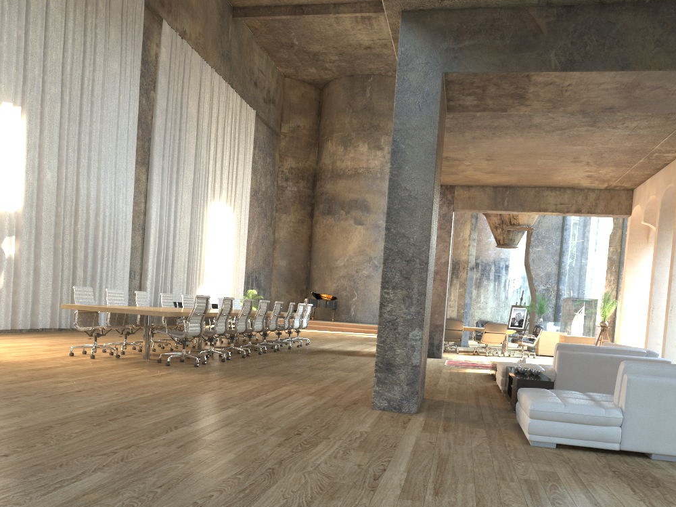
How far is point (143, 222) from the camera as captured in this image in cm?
1699

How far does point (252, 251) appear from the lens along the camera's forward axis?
25.7 meters

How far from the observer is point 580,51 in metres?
5.69

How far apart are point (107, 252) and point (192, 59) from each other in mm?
7516

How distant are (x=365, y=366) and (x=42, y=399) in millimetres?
5910

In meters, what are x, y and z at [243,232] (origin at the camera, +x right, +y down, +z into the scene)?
(-3.80, -0.81, 24.16)

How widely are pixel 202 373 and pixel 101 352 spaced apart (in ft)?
9.01

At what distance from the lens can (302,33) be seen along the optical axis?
24.7 meters

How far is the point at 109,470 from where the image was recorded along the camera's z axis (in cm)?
312

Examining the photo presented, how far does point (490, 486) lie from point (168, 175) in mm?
16254

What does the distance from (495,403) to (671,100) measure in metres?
3.59

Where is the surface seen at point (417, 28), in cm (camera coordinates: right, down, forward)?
(75, -212, 602)

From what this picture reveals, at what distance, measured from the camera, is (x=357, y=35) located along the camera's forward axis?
24.5 m

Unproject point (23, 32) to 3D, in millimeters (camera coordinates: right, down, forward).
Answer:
(-6117, -4237, 12235)

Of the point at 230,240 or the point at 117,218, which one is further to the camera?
the point at 230,240

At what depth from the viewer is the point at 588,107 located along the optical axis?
6540 mm

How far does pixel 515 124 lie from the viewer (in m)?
9.14

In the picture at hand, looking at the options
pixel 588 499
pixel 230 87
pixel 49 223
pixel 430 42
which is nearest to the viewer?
pixel 588 499

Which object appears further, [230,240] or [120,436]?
[230,240]

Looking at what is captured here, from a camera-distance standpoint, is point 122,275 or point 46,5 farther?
point 122,275

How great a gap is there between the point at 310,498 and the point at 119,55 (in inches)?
589

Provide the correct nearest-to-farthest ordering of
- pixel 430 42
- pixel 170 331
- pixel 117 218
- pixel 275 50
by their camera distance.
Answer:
pixel 430 42
pixel 170 331
pixel 117 218
pixel 275 50

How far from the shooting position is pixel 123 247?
1574 centimetres
